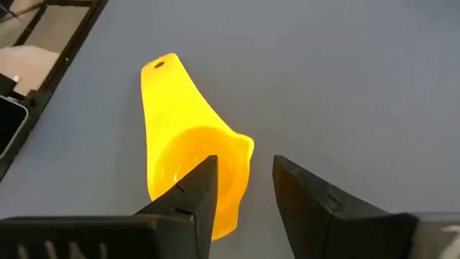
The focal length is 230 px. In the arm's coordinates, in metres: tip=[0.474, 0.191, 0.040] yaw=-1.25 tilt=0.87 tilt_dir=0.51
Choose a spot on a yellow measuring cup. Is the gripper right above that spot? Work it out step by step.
Yellow measuring cup: at (189, 133)
Spot straight below the gripper: (258, 184)
Error right in the picture ~ -0.031 m
Error up in the picture ~ 0.019 m
Picture right, in the arm's axes = (cos(yaw), sin(yaw)) = (cos(-1.25), sin(-1.25)) = (0.315, -0.949)
Picture up, in the arm's axes = (-sin(yaw), cos(yaw)) = (0.949, 0.315)
Move = error right * picture right + error up * picture up = -0.031 * (0.315, -0.949) + 0.019 * (0.949, 0.315) = (0.008, 0.035) m
Target = tip + move = (0.474, 0.191) + (0.008, 0.035) = (0.482, 0.226) m
Length of the move = sqrt(0.008**2 + 0.035**2) = 0.036 m
Lined up (within 0.02 m)? 0.036 >= 0.02, so no
